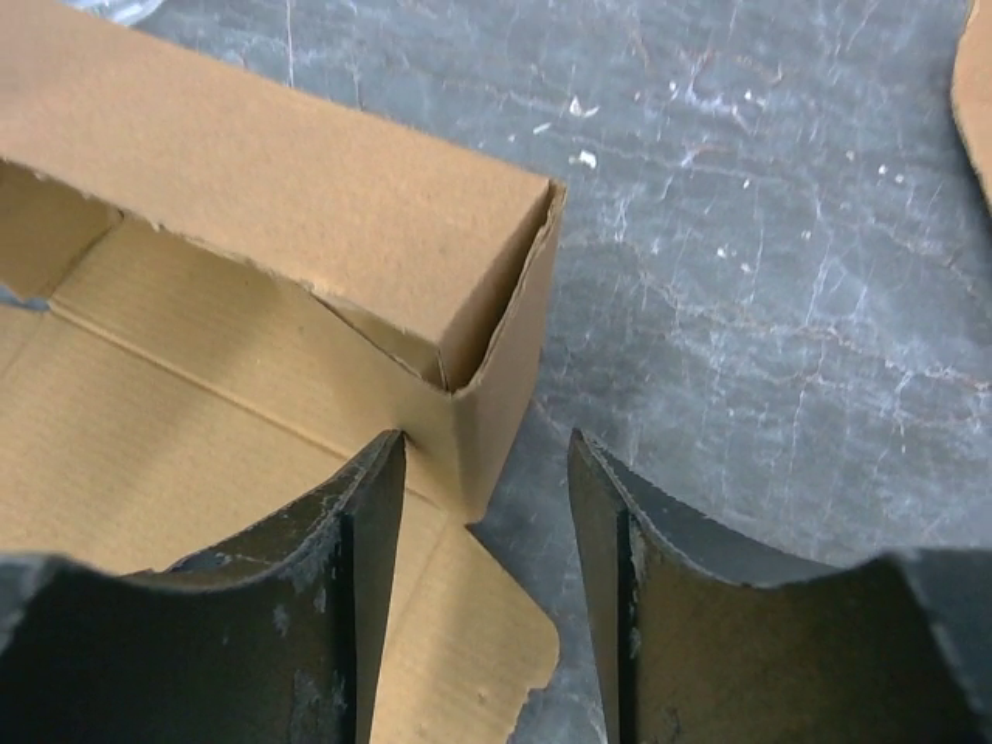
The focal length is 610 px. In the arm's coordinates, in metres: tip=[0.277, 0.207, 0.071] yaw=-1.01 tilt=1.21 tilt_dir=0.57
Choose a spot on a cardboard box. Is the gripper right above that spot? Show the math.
Cardboard box: at (188, 192)
Spot straight below the gripper: (484, 447)
Gap right in the image ≈ -0.056 m
Gap up in the image ≈ 0.040 m
Image right, in the arm's axes = (cos(yaw), sin(yaw)) = (cos(-1.01), sin(-1.01)) = (0.532, -0.847)
Image up, in the arm's axes = (-sin(yaw), cos(yaw)) = (0.847, 0.532)
Move = gap right × image right + gap up × image up = -0.056 × (0.532, -0.847) + 0.040 × (0.847, 0.532) = (0.004, 0.069) m
New position = tip + move = (0.277, 0.207) + (0.004, 0.069) = (0.281, 0.276) m
Length of the move = √(0.004² + 0.069²) = 0.069 m
Lined up (within 0.02 m)? 0.069 ≥ 0.02, so no
